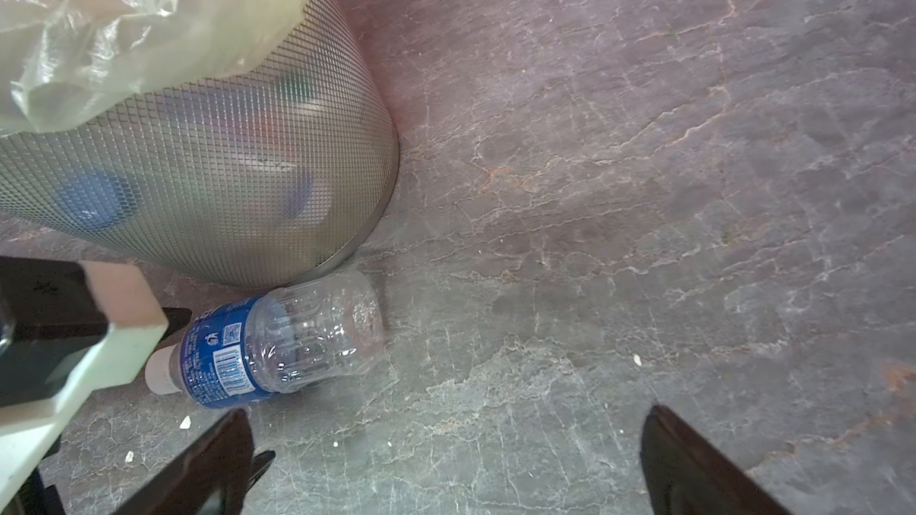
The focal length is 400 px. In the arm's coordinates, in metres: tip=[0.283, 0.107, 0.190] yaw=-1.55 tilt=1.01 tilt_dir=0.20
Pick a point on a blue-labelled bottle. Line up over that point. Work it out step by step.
Blue-labelled bottle: pixel (295, 336)
Spot straight below the gripper: (518, 439)
Gap right in the image ≈ -0.124 m
Gap up in the image ≈ 0.053 m
Image right, in the arm's axes = (cos(yaw), sin(yaw)) = (cos(-1.55), sin(-1.55)) = (0.021, -1.000)
Image up, in the arm's axes = (-sin(yaw), cos(yaw)) = (1.000, 0.021)
Move = gap right × image right + gap up × image up = -0.124 × (0.021, -1.000) + 0.053 × (1.000, 0.021) = (0.050, 0.125) m
Target = tip + move = (0.283, 0.107) + (0.050, 0.125) = (0.333, 0.232) m
Distance to move = √(0.050² + 0.125²) = 0.135 m
Lined up already (within 0.02 m)? 0.135 ≥ 0.02, so no
